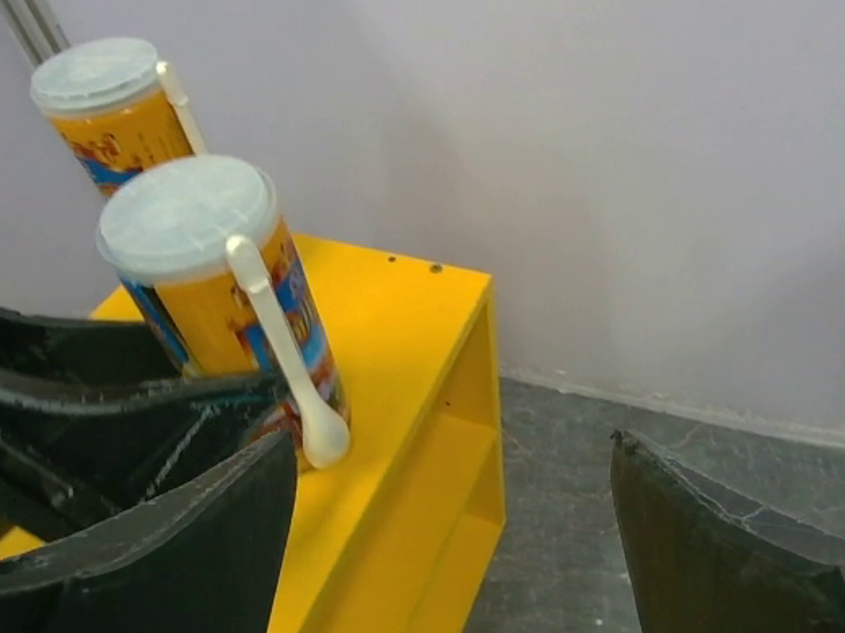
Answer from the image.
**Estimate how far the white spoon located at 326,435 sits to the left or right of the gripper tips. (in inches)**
left: 2.3 inches

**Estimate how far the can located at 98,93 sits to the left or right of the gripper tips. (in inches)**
left: 6.6 inches

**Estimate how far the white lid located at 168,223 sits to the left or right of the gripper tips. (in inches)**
left: 3.9 inches

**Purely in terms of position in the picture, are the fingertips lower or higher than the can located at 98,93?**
lower

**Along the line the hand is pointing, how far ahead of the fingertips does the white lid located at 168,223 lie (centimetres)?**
10.2 centimetres

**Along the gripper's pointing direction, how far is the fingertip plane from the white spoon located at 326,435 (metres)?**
0.079 metres

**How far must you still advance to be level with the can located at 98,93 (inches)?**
8.3 inches

